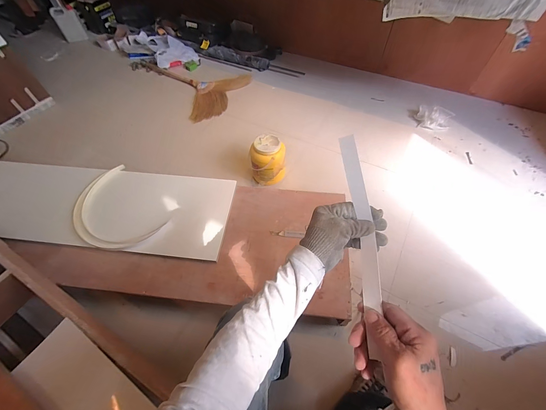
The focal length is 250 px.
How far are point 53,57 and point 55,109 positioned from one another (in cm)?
62.3

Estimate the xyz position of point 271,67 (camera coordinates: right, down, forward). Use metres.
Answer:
(-0.012, -0.991, 1.771)

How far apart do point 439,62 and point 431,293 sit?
1.338m

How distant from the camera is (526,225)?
1.131 m

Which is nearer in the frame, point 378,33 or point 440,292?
point 440,292

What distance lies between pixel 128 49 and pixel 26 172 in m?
1.301

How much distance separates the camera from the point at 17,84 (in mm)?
1403

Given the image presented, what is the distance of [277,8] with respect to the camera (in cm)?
181.0

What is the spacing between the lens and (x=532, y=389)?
30.40 inches

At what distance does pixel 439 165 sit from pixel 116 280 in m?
1.546

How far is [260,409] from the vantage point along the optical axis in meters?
0.346

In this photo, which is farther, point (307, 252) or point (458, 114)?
point (458, 114)

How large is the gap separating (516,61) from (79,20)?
117.87 inches

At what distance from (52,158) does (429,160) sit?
7.798ft

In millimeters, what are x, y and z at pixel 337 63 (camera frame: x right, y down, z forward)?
(491, -1077, 1870)

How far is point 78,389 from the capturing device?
0.529 metres

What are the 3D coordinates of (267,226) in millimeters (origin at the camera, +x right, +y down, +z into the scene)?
(-23, 83, 951)

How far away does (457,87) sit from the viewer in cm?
155.5

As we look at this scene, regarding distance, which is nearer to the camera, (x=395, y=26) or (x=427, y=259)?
(x=427, y=259)

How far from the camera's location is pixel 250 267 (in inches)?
34.08

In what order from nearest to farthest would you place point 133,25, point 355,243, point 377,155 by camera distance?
point 355,243 → point 377,155 → point 133,25

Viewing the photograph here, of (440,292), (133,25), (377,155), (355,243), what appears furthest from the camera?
(133,25)

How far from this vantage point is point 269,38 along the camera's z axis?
6.765 ft
